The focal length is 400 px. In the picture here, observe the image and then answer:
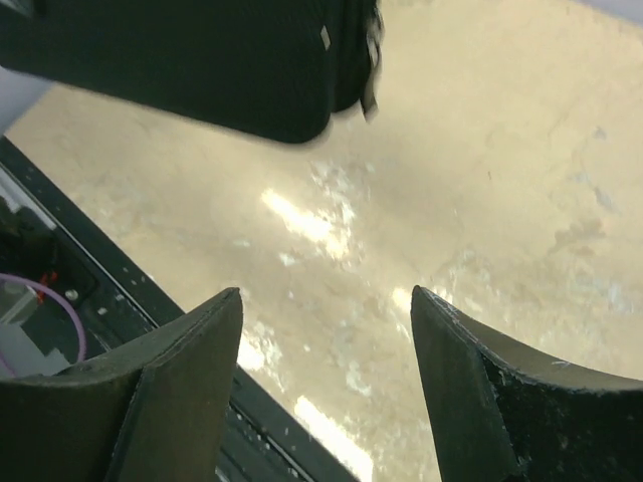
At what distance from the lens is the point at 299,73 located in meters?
0.135

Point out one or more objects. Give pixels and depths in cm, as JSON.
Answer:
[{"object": "case", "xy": [202, 60], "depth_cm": 15.1}]

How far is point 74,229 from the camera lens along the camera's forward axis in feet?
1.938

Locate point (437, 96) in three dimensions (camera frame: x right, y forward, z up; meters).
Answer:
(0.154, 0.561, 0.214)

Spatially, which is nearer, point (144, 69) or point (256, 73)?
point (256, 73)

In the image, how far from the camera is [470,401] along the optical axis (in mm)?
84

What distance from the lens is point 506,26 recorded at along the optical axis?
578 mm

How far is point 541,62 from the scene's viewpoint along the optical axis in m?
0.552

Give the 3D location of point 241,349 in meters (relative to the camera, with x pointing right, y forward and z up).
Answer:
(-0.111, 0.500, -0.130)

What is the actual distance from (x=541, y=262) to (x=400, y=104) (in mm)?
286

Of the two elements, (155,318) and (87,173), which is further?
(87,173)

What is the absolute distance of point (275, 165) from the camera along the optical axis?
22.40 inches

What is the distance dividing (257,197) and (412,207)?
0.214 m

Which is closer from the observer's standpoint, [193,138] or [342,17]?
[342,17]

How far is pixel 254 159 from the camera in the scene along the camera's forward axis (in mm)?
578

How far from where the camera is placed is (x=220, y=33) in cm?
14.2

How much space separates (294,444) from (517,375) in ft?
1.475

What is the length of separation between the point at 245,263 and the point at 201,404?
1.449 ft
